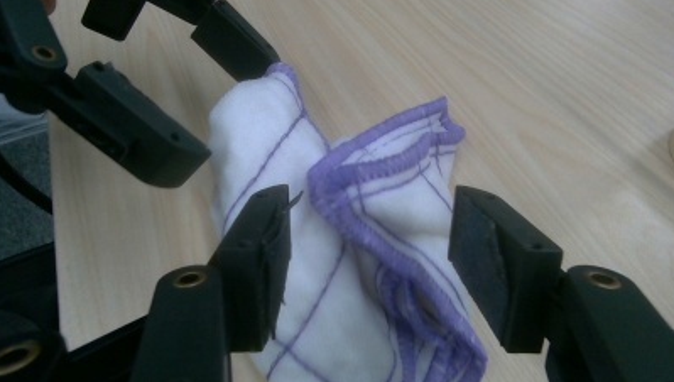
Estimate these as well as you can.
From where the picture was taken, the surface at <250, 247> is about 6.7 cm away.
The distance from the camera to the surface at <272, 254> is 7.3 cm.
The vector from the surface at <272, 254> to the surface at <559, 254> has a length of 5.5 cm.
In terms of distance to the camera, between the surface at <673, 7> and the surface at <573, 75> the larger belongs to the surface at <673, 7>.
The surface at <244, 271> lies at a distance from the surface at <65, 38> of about 27.8 cm.
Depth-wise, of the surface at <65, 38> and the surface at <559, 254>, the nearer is the surface at <559, 254>.
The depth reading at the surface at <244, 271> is 6.6 cm.
